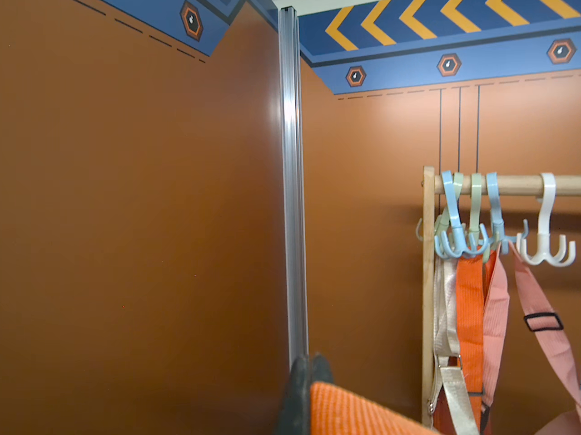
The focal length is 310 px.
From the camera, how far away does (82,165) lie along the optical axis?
0.29 meters

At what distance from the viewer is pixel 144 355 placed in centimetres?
37.4

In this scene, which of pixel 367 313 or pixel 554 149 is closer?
pixel 554 149

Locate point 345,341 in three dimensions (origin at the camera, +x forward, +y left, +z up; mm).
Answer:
(785, -141, -294)

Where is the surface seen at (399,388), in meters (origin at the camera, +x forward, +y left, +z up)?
(0.749, -0.269, -0.389)

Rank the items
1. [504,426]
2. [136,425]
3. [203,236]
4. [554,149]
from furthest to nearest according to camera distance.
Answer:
[504,426] > [554,149] > [203,236] > [136,425]

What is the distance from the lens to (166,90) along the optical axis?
384mm

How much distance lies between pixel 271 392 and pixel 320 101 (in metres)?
0.64

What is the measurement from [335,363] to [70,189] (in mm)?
714

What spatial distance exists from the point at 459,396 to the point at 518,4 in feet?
2.21

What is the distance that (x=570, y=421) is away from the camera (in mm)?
487

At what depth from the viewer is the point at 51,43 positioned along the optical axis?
265 mm

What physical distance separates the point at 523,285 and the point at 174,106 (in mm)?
562

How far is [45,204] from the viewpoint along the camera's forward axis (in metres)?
0.27

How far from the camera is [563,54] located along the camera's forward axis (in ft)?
1.73

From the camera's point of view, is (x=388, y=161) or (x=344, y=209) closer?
(x=388, y=161)

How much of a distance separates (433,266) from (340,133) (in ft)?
1.21

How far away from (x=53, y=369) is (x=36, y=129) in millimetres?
190

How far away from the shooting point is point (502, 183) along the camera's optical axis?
42.4cm

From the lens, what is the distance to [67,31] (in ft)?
0.90

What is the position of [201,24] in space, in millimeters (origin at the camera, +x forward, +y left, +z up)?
(435, 127, 261)

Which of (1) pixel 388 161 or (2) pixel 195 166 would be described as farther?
(1) pixel 388 161

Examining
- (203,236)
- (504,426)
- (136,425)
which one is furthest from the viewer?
(504,426)
